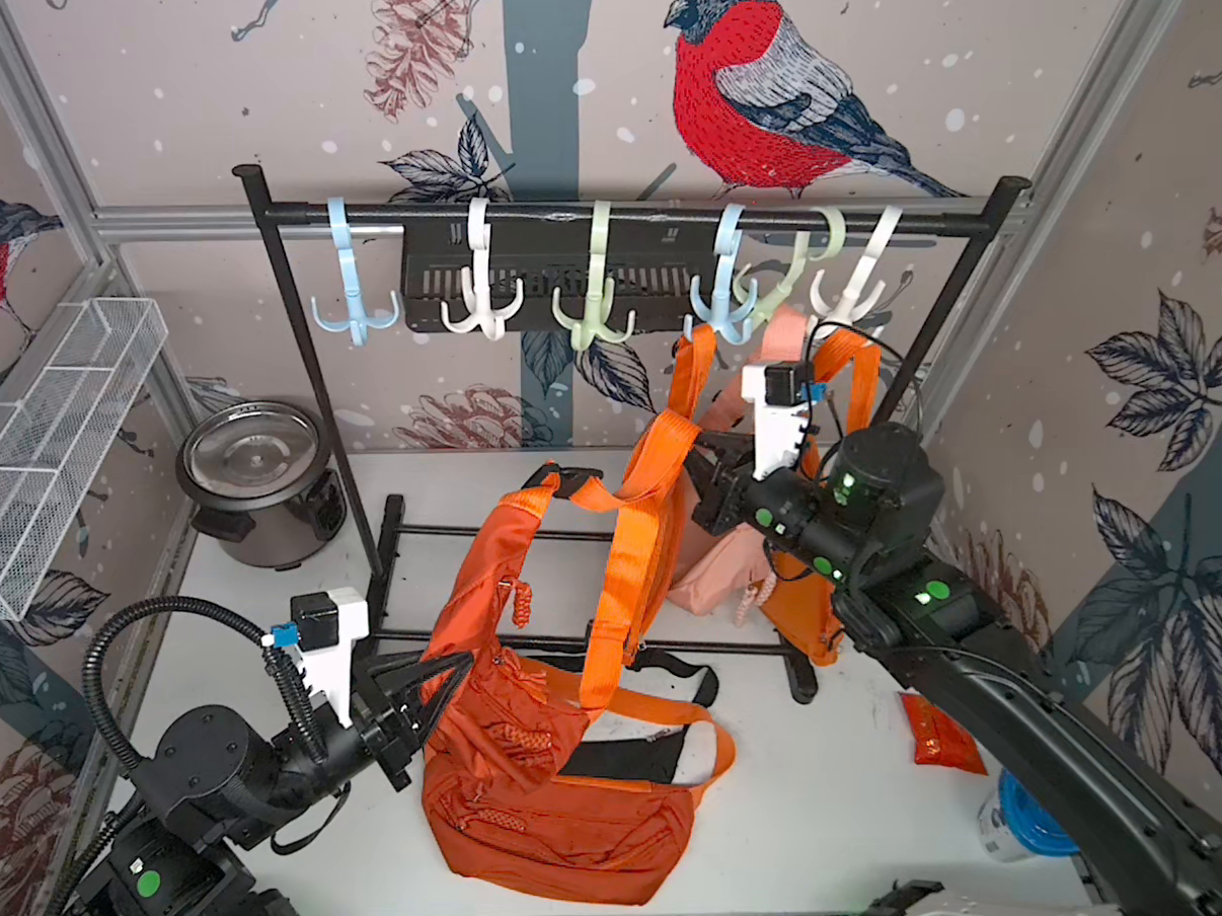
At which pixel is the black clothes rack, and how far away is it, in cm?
(921, 205), 93.6 cm
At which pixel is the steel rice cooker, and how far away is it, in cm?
(260, 480), 98.4 cm
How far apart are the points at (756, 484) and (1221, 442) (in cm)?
45.4
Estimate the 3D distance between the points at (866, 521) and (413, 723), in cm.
35.8
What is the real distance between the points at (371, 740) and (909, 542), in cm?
40.0
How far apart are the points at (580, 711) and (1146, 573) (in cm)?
60.7
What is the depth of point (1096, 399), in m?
0.821
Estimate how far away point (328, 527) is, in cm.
105.4
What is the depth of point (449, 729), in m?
0.586
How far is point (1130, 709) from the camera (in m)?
0.796
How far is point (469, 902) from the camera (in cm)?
78.3
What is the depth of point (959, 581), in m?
0.521
